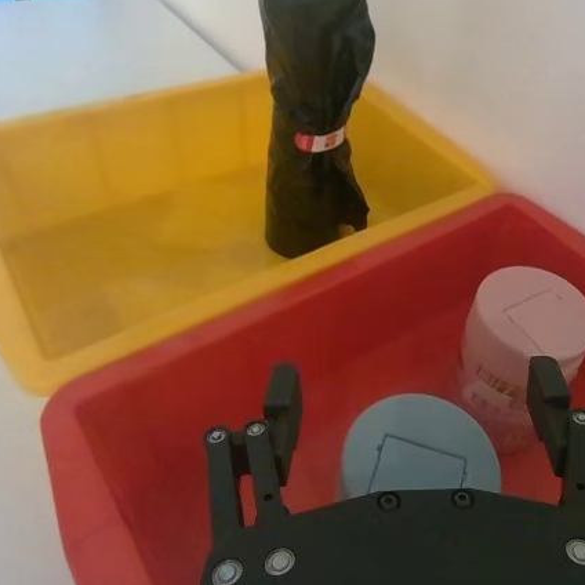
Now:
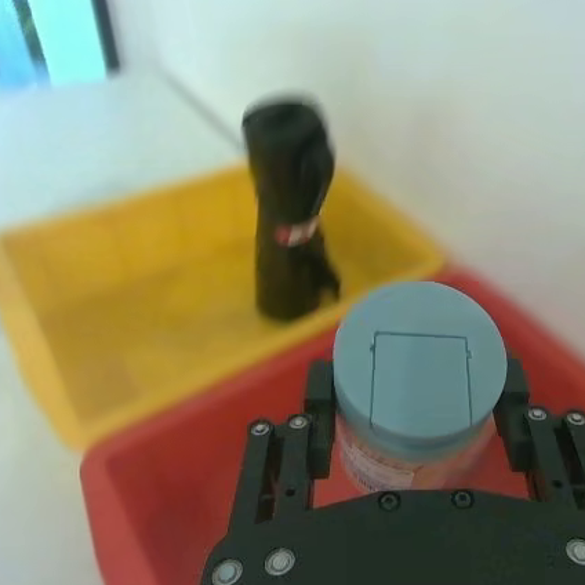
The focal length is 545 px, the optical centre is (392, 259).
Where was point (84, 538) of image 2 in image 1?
[50, 505]
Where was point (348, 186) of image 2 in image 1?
[376, 98]
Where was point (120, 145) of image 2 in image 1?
[106, 60]
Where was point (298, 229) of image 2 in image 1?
[324, 133]
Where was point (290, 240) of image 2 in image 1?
[314, 145]
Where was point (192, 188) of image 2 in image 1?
[190, 93]
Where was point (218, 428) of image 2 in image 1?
[222, 370]
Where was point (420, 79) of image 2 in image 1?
out of view
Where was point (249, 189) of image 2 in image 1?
[257, 102]
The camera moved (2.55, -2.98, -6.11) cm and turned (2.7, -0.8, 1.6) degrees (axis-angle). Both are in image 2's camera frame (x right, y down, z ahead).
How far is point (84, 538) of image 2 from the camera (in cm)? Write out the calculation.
Match in image 1: (50, 505)
Lens distortion: small
With the camera's turn undone = (50, 505) rotated by (-2.7, 0.8, -1.6) degrees = (60, 544)
Disparity in x = 60 - 84 = -24 px
Pixels from centre = 60 - 392 = -332 px
Depth = (focal length × move right - pixels from centre × move ahead) / disparity = (545 × 2.55 - (-332) × (-6.11)) / (-24) = (1389.75 - 2028.52) / (-24) = -638.77 / (-24) = 26.6 cm
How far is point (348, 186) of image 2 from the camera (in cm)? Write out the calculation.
Match in image 1: (376, 98)
Lens distortion: small
With the camera's turn undone = (376, 98) rotated by (-2.7, 0.8, -1.6) degrees = (380, 126)
Disparity in y = 126 - 186 = -60 px
Pixels from centre = 126 - 259 = -133 px
Depth = (focal length × move down - pixels from centre × move ahead) / disparity = (545 × (-2.98) - (-133) × (-6.11)) / (-60) = (-1624.1 - 812.63) / (-60) = -2436.73 / (-60) = 40.6 cm
